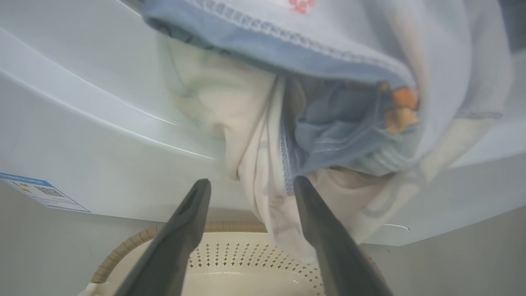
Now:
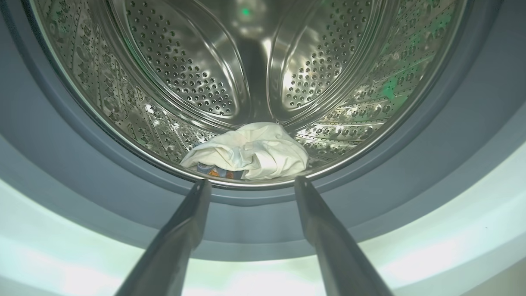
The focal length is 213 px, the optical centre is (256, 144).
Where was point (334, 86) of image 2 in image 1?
out of view
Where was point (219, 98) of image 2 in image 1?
out of view
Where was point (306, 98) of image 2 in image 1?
out of view
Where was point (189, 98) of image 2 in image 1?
out of view
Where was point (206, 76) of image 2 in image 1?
out of view
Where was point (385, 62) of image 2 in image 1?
out of view
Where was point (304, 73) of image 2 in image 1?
out of view
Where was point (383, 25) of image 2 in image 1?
out of view
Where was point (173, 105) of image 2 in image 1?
out of view
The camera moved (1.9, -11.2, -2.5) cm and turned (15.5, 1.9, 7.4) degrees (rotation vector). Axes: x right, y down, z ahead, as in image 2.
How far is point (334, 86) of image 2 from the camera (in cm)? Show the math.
In image 1: out of view, so can't triangulate
Estimated depth: about 43.3 cm
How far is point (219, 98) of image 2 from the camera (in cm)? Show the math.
In image 1: out of view, so can't triangulate
Estimated depth: about 45.4 cm
